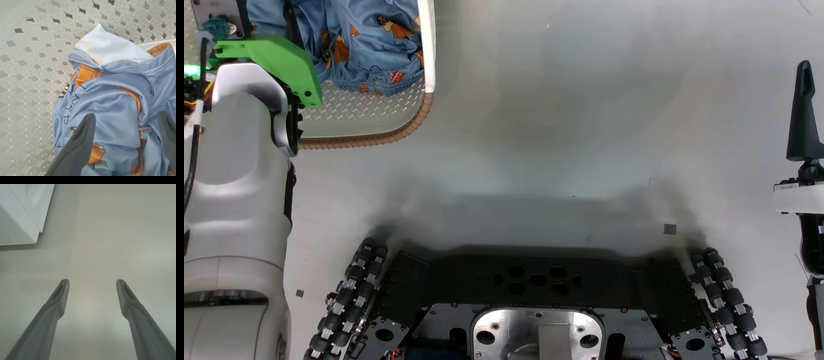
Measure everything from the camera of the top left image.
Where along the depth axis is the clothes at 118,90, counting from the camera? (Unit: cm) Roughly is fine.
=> 15 cm.
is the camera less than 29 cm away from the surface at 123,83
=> Yes.
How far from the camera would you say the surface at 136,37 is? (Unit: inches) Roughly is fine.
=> 7 in.
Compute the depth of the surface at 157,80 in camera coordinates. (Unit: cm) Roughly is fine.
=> 16 cm.
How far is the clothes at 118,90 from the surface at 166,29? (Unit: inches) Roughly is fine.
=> 4 in.
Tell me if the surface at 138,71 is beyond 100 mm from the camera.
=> Yes.
